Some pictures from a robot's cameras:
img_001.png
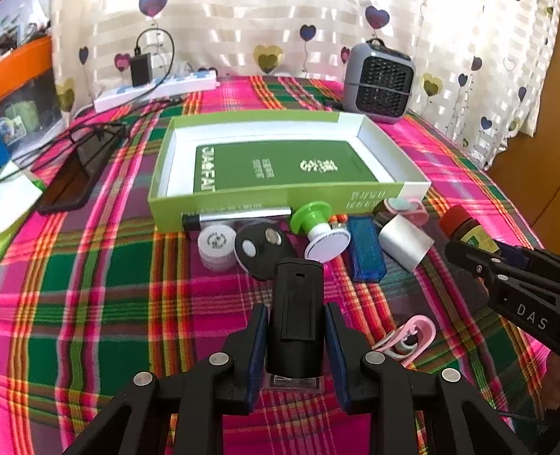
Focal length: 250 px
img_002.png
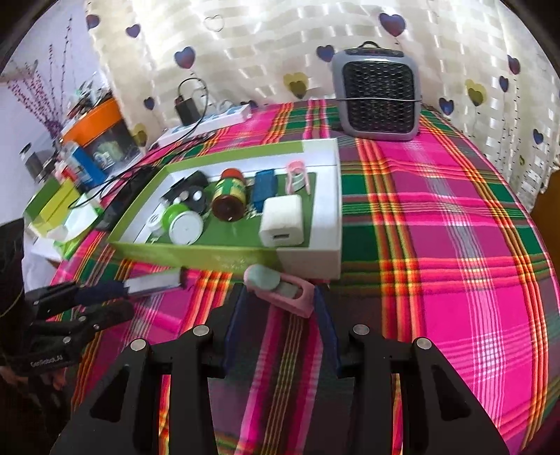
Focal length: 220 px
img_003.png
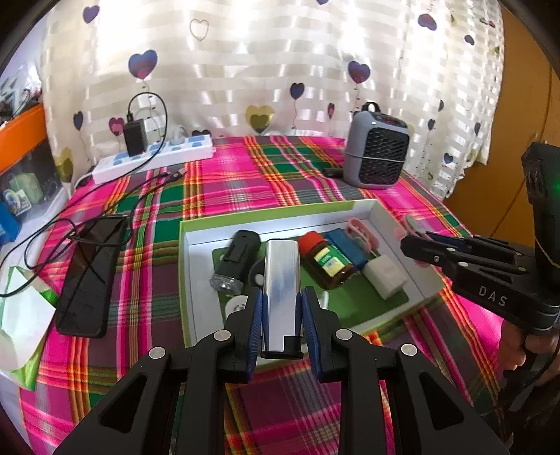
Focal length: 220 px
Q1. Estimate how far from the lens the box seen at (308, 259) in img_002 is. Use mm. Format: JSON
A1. {"answer_mm": 129}

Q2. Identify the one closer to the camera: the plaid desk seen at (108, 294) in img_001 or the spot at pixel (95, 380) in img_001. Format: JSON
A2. {"answer": "spot at pixel (95, 380) in img_001"}

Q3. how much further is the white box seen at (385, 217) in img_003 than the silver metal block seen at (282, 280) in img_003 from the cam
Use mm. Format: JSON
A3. {"answer_mm": 127}

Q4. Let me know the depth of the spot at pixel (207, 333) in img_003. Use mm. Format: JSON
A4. {"answer_mm": 156}

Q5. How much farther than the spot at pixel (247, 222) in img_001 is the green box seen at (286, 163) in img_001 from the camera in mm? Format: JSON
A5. {"answer_mm": 80}

